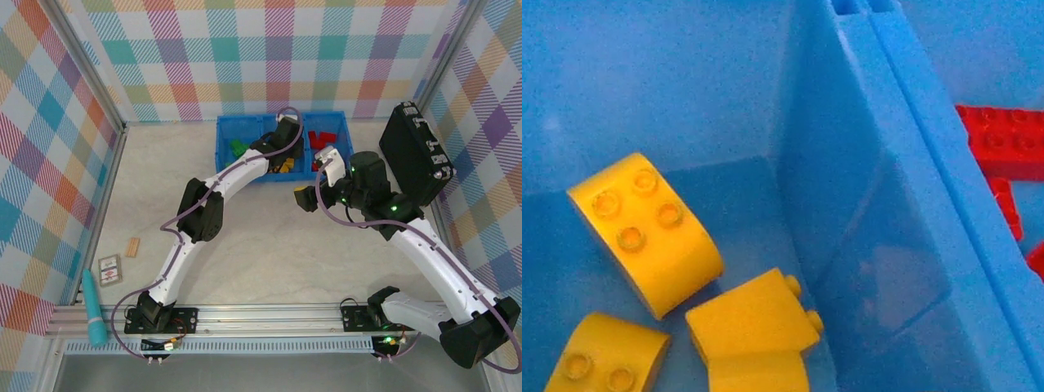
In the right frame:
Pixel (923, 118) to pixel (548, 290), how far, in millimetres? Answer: 163 millimetres
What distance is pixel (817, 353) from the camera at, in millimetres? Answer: 201 millimetres
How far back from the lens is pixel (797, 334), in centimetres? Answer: 17.3 centimetres
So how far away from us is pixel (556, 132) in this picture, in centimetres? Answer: 18.4 centimetres
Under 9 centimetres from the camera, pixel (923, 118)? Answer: no
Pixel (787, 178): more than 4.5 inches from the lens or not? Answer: yes
